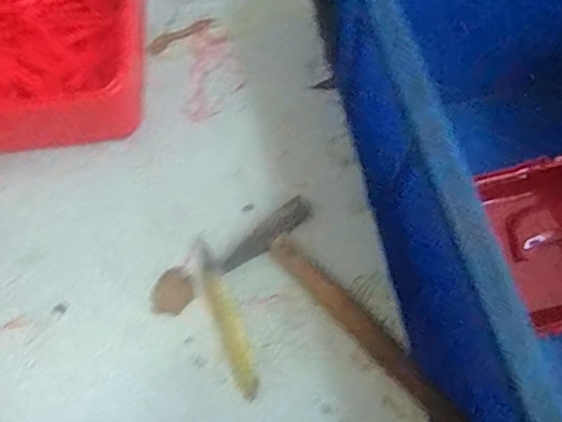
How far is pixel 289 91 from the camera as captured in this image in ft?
1.735

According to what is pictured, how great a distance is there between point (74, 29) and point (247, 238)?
264mm

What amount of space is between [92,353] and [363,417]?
8.92 inches

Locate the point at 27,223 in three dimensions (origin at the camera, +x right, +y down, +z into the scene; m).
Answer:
(-0.227, 0.012, 0.489)

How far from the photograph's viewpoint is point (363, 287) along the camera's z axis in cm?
45.5

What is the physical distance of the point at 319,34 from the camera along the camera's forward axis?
0.551 meters

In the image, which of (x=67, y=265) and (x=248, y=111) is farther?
(x=248, y=111)

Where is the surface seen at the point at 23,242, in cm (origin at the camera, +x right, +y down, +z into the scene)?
(-22.8, 2.8, 48.3)

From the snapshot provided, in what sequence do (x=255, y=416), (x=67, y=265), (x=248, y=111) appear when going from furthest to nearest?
(x=248, y=111), (x=67, y=265), (x=255, y=416)

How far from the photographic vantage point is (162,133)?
1.678 ft

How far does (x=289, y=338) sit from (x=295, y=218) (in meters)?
0.102

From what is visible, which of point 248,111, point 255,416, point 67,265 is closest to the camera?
point 255,416

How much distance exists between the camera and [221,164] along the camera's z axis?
500mm

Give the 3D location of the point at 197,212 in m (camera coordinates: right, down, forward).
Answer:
(-0.074, 0.002, 0.482)

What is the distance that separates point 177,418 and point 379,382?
0.163 m

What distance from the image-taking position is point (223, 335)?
0.445 m

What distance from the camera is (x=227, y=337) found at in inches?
17.45

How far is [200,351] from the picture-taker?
444 mm

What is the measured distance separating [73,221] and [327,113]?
9.90 inches

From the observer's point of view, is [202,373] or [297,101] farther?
[297,101]

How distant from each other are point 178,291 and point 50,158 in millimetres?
178

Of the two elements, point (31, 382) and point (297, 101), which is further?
point (297, 101)

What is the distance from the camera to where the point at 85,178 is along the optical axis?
0.499m
